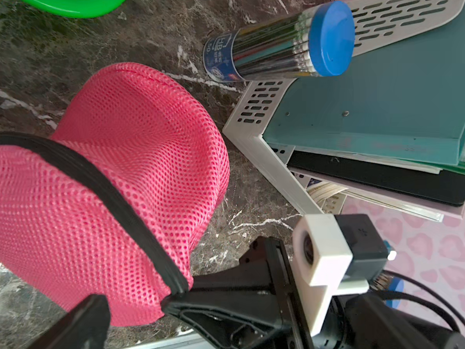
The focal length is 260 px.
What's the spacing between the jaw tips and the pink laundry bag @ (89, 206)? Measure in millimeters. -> 89 mm
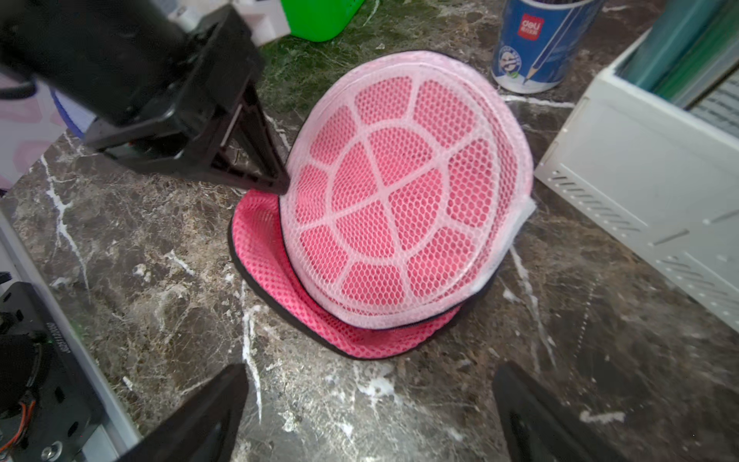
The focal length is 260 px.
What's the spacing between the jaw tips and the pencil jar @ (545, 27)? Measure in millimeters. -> 243 mm
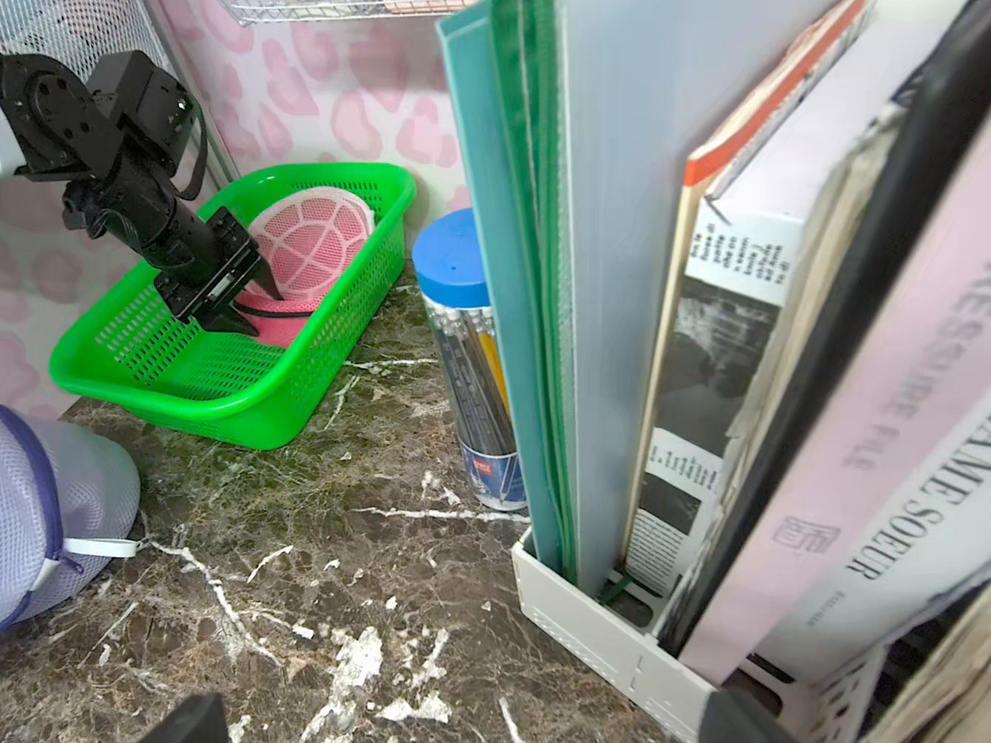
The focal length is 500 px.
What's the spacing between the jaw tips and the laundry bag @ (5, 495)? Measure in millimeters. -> 417 mm
